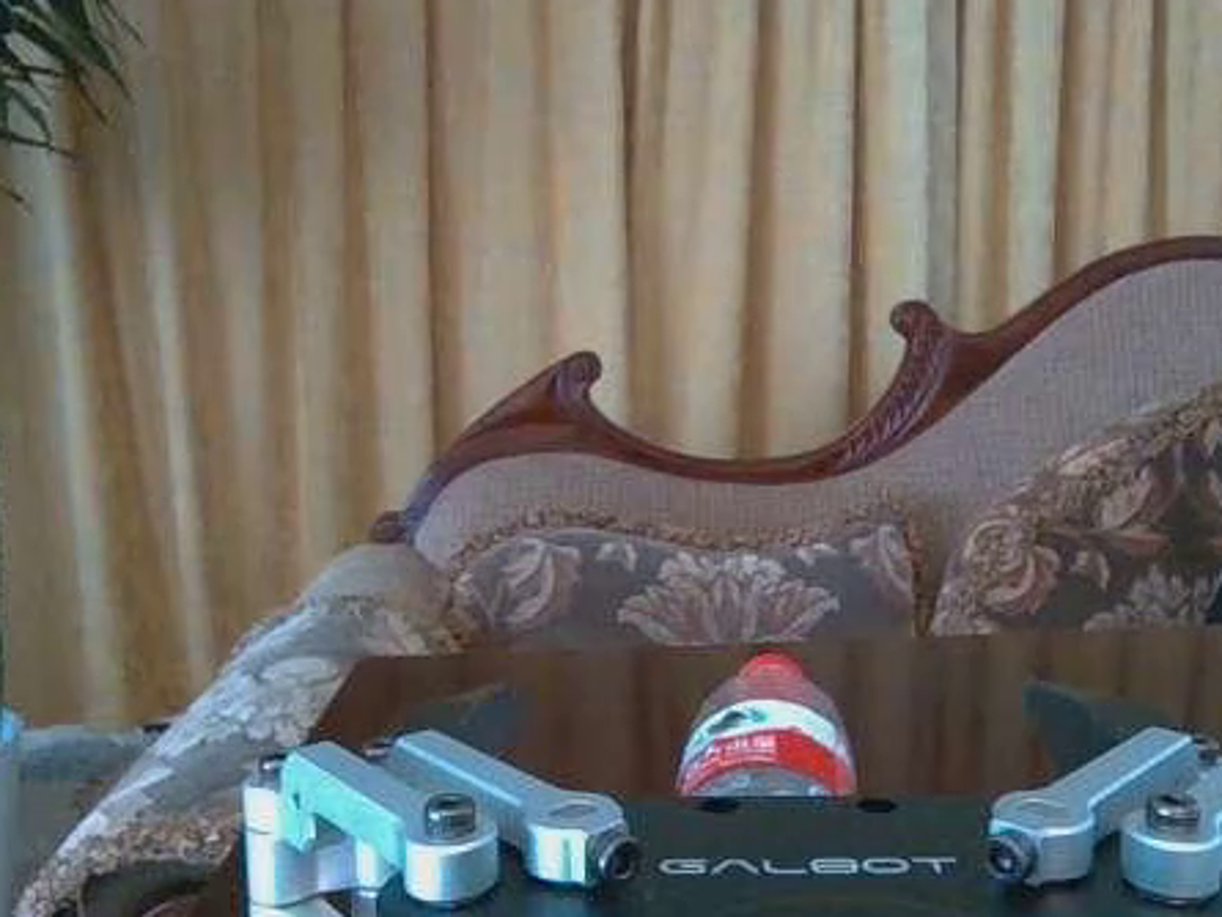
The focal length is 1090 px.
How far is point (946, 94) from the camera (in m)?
2.269
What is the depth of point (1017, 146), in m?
2.321
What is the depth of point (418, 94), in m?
2.166
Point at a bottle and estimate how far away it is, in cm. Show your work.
Location: (764, 742)
Endpoints: (693, 724), (844, 724)
Size in the image = 844 − 693 = 151 px
Actual size ≈ 5.5 cm
Distance = focal length × actual size / size in the image = 1090 × 5.5 / 151 = 39.7 cm
